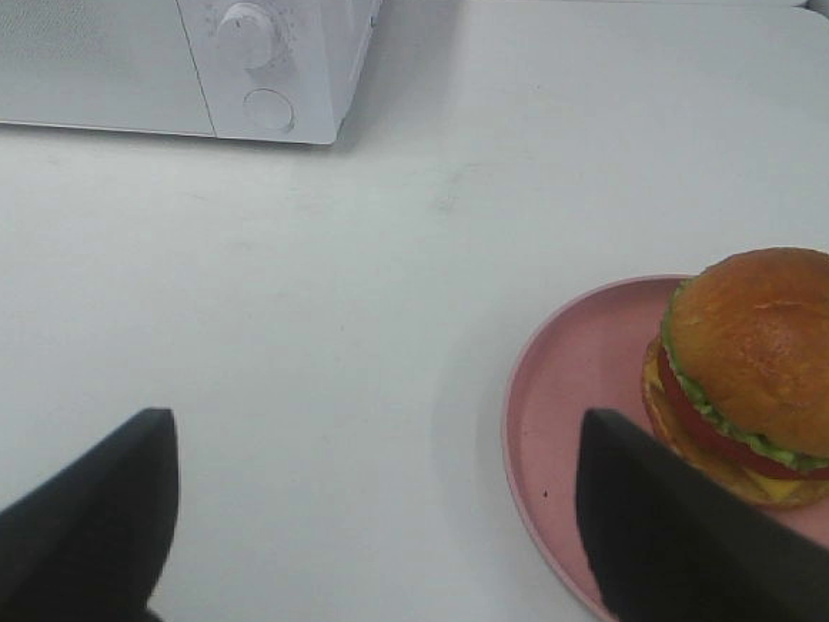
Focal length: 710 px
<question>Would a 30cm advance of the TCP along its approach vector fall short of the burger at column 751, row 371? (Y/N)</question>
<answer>N</answer>
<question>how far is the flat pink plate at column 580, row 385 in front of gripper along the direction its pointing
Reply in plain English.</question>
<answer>The forward offset of the flat pink plate at column 580, row 385 from the gripper's fingertips along the gripper's axis is 24.5cm.</answer>
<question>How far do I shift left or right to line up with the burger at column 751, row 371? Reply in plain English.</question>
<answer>I need to move sideways to line up with the burger at column 751, row 371, and the move is 16.2cm to the right.</answer>
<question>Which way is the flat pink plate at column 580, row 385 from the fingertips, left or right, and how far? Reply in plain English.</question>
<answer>With respect to the gripper tips, the lateral displacement of the flat pink plate at column 580, row 385 is 11.7cm to the right.</answer>
